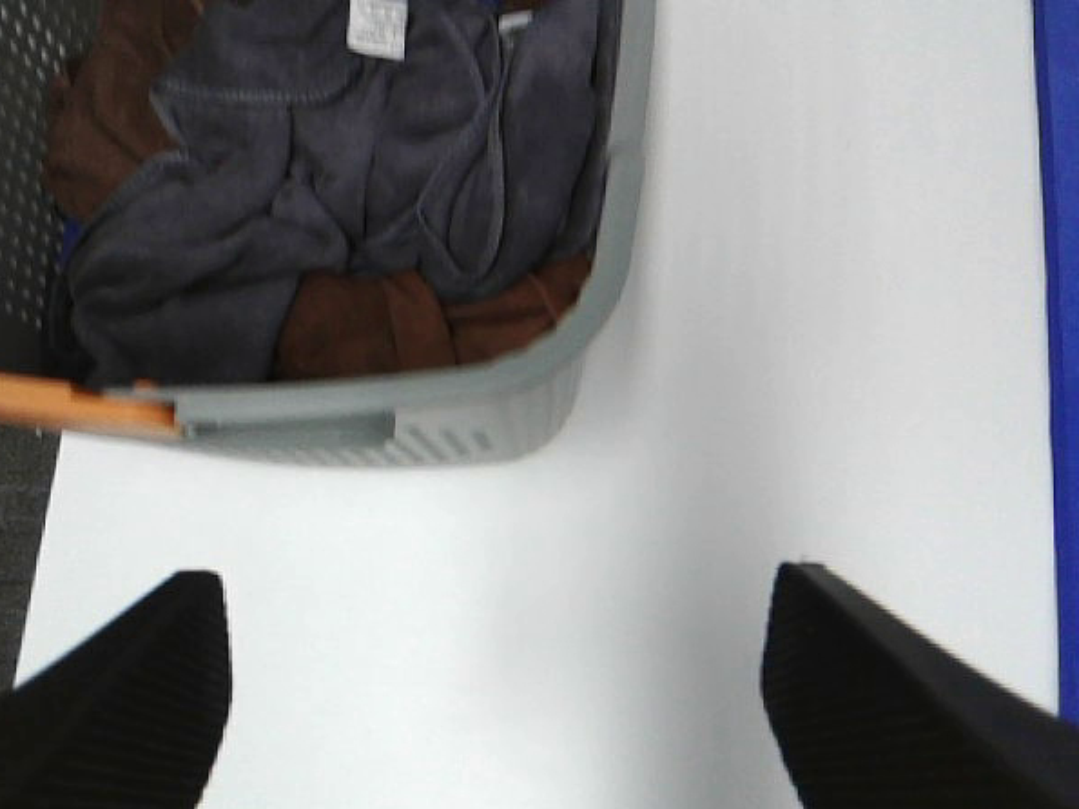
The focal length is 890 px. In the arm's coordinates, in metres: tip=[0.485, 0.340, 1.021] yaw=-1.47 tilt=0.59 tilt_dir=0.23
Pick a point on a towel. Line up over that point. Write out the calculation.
Towel: pixel (318, 182)
Going straight down, the gripper lands at: (535, 605)
Gap right in the picture ≈ -0.099 m
Gap up in the picture ≈ 0.190 m
Picture right, in the arm's axes = (cos(yaw), sin(yaw)) = (cos(-1.47), sin(-1.47)) = (0.101, -0.995)
Picture up, in the arm's axes = (-sin(yaw), cos(yaw)) = (0.995, 0.101)
Move = gap right × picture right + gap up × picture up = -0.099 × (0.101, -0.995) + 0.190 × (0.995, 0.101) = (0.179, 0.118) m
Target = tip + move = (0.485, 0.340) + (0.179, 0.118) = (0.664, 0.458) m
Length of the move = √(0.179² + 0.118²) = 0.214 m
Lined up to begin with (within 0.02 m)? 0.214 ≥ 0.02, so no
